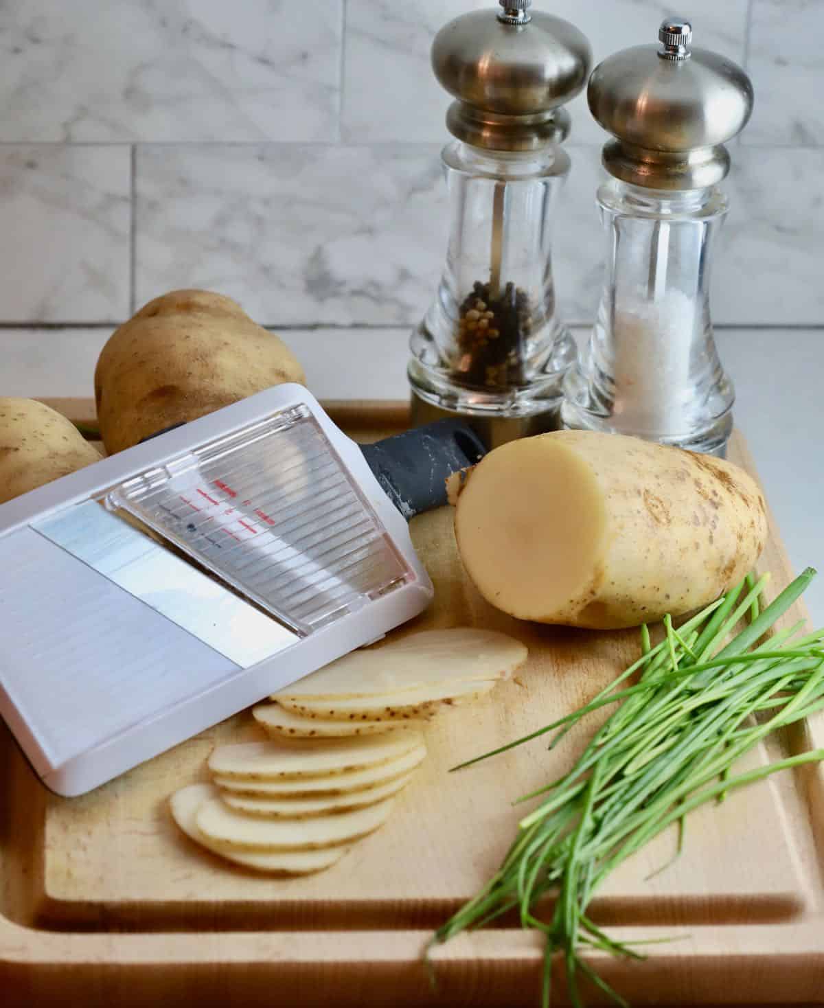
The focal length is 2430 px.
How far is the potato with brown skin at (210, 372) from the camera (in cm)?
96.0
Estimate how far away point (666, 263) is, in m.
0.935
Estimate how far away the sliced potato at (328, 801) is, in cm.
79.1
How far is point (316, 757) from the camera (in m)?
0.807
